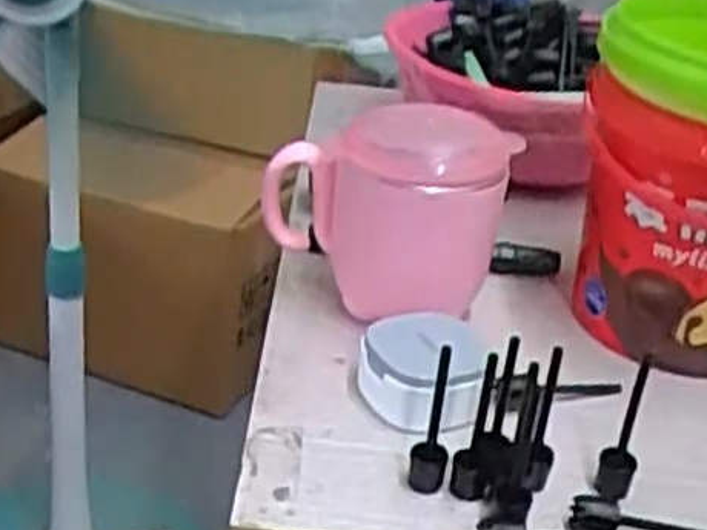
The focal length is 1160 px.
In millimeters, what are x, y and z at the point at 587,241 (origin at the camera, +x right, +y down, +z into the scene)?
(111, -11, 552)

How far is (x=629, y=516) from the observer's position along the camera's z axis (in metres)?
0.45

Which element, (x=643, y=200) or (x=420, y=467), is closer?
(x=420, y=467)

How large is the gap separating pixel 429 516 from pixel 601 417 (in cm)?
10.5

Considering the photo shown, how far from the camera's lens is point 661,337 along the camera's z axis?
55.5 centimetres

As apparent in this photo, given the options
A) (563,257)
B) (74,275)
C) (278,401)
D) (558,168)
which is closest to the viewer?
(278,401)

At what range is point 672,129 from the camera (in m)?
0.49

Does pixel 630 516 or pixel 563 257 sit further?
pixel 563 257

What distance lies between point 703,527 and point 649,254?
129 mm

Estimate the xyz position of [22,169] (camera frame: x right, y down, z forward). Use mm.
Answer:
(-476, -137, 1675)

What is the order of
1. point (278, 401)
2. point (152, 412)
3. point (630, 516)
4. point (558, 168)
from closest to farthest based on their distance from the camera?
point (630, 516)
point (278, 401)
point (558, 168)
point (152, 412)

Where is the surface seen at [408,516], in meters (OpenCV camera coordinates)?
(0.021, 0.096, 0.442)

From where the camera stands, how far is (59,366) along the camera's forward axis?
1249 millimetres

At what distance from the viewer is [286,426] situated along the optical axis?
0.48m

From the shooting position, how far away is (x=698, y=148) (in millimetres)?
483

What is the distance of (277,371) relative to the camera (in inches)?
21.01

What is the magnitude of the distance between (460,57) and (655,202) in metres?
0.23

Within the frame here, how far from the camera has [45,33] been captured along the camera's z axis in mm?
1010

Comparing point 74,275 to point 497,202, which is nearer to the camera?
point 497,202

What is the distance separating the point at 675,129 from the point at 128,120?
4.221ft

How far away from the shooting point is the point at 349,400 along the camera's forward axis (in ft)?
1.63

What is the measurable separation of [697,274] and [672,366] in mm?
53

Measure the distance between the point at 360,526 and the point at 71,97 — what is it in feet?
2.53
